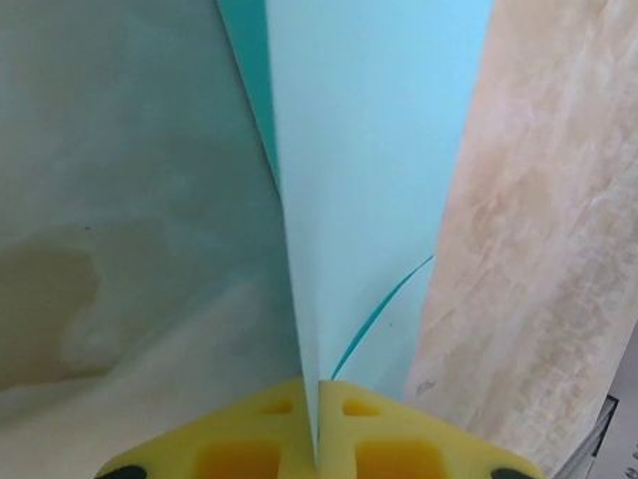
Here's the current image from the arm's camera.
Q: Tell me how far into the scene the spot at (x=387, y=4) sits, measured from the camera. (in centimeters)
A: Around 11.4 centimeters.
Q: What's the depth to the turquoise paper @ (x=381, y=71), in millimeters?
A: Around 120 millimeters.
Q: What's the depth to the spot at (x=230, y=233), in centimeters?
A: Around 10.8 centimeters.
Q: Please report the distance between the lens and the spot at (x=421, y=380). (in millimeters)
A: Around 204 millimeters.
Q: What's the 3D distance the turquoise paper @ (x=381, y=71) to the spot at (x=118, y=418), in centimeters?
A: Around 8.8 centimeters.
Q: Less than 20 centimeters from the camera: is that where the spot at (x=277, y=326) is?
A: Yes.
